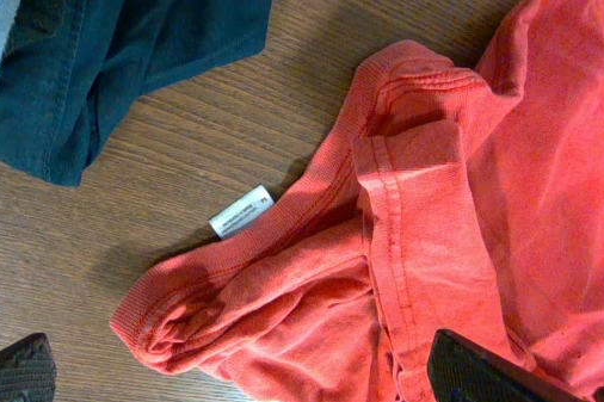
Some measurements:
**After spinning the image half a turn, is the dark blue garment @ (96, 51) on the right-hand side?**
yes

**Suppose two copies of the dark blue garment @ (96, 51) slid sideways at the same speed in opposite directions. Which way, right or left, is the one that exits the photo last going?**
right

